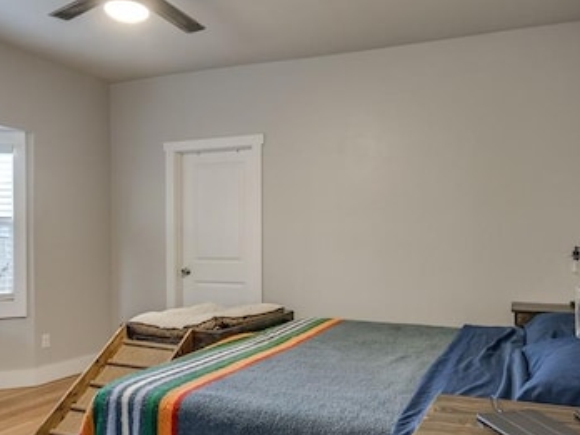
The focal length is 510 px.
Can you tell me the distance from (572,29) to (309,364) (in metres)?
2.83

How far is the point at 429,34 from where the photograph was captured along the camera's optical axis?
360 centimetres

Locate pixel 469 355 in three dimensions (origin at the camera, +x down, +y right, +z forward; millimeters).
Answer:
(640, 829, 2267)

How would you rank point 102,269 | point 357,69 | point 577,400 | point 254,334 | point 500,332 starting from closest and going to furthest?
1. point 577,400
2. point 500,332
3. point 254,334
4. point 357,69
5. point 102,269

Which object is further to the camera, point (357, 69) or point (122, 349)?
point (357, 69)

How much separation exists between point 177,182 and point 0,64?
1.57m

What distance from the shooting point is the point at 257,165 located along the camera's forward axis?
430cm

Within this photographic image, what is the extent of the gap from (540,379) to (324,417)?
2.28 ft

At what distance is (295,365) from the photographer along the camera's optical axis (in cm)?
224

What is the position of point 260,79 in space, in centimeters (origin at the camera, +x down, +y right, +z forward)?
(-114, -23, 430)

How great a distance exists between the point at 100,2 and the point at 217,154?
6.84ft

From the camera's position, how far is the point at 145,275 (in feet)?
15.5

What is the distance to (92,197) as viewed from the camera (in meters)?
4.77

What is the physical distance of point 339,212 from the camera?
3981 mm

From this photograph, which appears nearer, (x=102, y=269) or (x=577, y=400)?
(x=577, y=400)

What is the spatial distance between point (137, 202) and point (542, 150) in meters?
3.45

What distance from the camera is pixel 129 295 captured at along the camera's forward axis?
481 cm

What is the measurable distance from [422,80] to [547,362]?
257cm

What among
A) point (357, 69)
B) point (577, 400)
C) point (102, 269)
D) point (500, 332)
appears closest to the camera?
point (577, 400)

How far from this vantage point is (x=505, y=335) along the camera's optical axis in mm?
2607

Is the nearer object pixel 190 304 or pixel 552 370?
pixel 552 370

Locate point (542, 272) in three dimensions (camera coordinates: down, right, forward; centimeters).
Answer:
(38, 173, 336)

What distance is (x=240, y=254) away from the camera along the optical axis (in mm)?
4395
